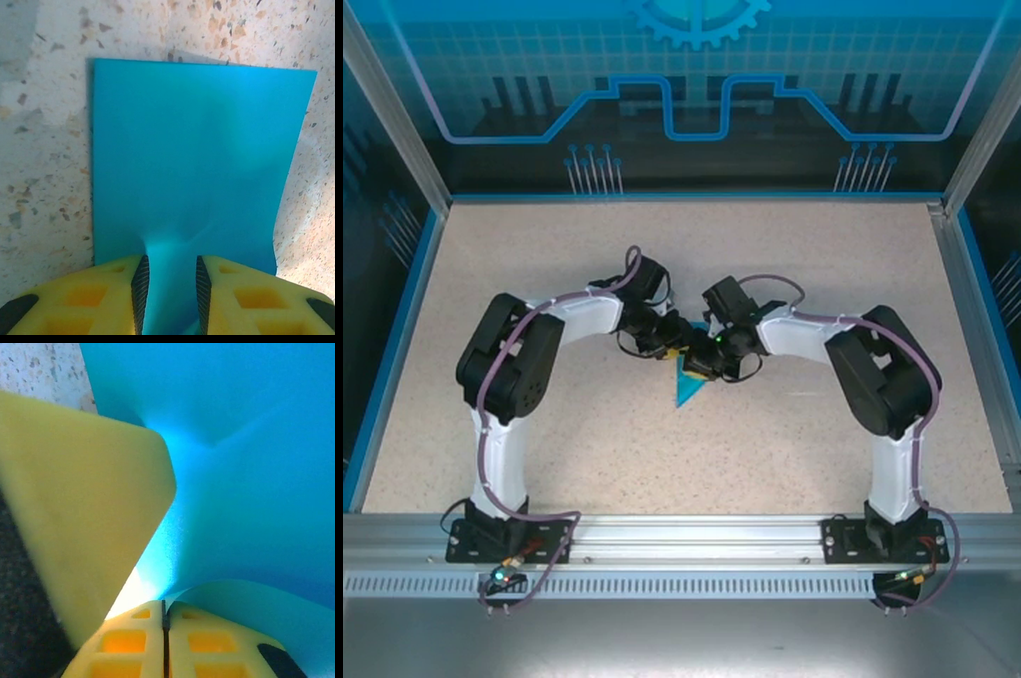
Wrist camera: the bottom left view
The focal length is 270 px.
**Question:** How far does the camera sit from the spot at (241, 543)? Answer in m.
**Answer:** 0.073 m from the camera.

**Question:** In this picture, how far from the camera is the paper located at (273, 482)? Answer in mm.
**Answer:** That's 62 mm.

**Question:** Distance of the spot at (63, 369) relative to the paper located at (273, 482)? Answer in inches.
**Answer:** The distance is about 2.9 in.

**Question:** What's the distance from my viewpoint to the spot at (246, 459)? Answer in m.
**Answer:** Somewhere near 0.063 m.

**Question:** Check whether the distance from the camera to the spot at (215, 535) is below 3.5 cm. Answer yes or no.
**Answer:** no

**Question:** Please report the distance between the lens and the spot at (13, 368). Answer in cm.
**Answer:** About 10.2 cm from the camera.

